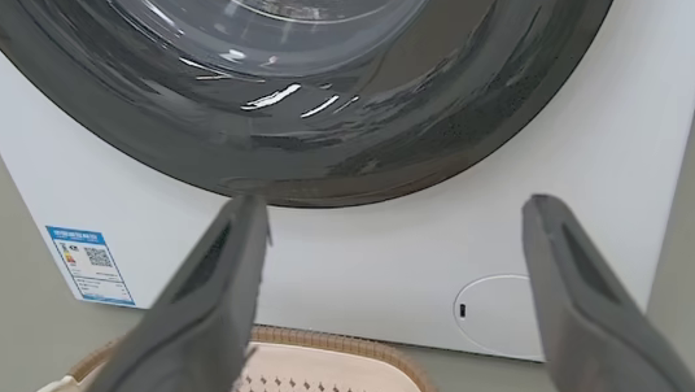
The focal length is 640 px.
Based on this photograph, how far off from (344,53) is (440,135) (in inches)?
3.81

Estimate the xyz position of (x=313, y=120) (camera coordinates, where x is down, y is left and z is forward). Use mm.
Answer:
(-59, 27, 500)

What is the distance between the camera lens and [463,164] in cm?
48.7

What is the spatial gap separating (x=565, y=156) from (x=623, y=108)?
0.06 m

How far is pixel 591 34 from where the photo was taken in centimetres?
40.2

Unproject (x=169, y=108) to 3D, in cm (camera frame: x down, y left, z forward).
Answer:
(-7.2, 14.6, 53.2)

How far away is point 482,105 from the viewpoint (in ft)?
1.47

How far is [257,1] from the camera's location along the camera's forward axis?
1.687ft

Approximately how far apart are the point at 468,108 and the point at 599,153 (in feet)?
0.38

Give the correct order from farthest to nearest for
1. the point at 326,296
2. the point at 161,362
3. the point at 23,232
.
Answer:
the point at 23,232, the point at 326,296, the point at 161,362

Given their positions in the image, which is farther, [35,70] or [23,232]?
[23,232]

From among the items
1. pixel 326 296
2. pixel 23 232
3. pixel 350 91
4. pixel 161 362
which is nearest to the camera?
pixel 161 362

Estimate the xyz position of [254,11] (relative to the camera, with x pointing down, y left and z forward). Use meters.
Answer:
(-0.150, 0.075, 0.515)

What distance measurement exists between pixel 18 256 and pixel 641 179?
2.721 feet

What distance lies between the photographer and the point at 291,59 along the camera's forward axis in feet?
1.66

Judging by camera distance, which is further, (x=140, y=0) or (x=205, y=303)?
(x=140, y=0)

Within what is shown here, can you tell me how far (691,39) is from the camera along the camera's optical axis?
1.338 feet

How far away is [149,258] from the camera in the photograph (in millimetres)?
709

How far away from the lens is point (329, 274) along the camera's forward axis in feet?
2.11

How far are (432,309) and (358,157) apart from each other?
0.21 m

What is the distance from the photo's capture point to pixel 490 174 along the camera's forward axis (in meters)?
0.52

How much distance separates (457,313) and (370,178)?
0.659 feet
